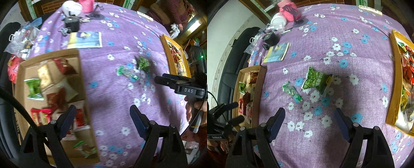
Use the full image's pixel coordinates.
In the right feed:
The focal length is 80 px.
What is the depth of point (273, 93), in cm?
22.5
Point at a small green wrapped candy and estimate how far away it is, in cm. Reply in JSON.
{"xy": [292, 92], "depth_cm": 18.9}
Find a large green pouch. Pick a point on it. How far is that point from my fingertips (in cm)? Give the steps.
Where the fingertips would meet: pixel (310, 109), depth ~ 12.9 cm
Large green pouch: pixel (318, 81), depth ~ 15.6 cm
Forward = object depth - fingertip depth = 15.6 - 12.9 = 2.7 cm
Right of the fingertips ~ 1.6 cm
Down from the fingertips ~ -4.8 cm
Straight-line distance = sqrt(forward**2 + right**2 + down**2) = sqrt(2.7**2 + 1.6**2 + (-4.8)**2) = 5.7 cm
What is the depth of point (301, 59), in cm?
21.8
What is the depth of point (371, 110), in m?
0.127
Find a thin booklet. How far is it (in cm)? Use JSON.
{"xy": [277, 52], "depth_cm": 26.4}
